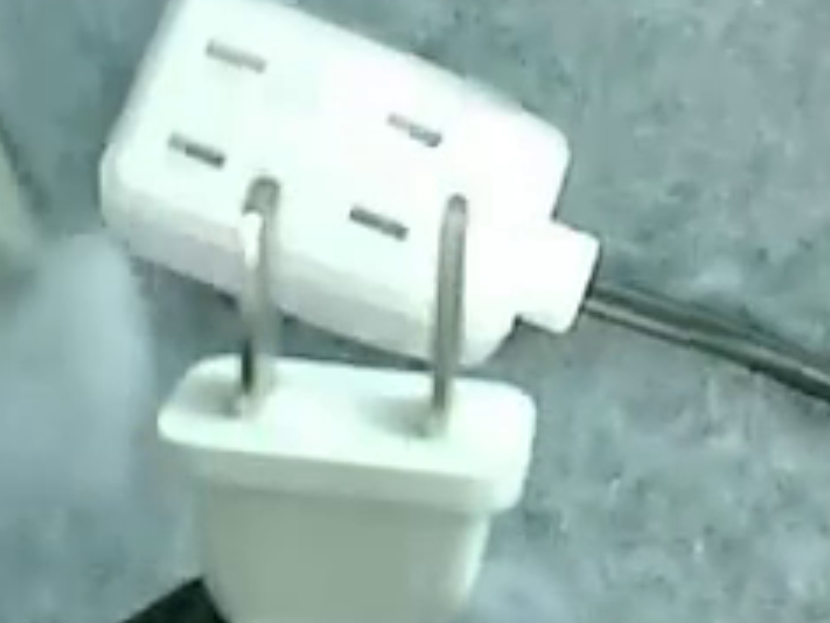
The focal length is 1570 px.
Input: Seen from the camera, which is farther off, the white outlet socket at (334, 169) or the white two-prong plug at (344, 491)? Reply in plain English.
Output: Seen from the camera, of the white outlet socket at (334, 169) and the white two-prong plug at (344, 491) the further one is the white outlet socket.
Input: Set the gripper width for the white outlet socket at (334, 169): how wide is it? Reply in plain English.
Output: The width across the white outlet socket at (334, 169) works out to 3.2 centimeters.
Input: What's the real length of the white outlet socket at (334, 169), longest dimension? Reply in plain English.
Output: End to end, the white outlet socket at (334, 169) spans about 5.6 centimeters.
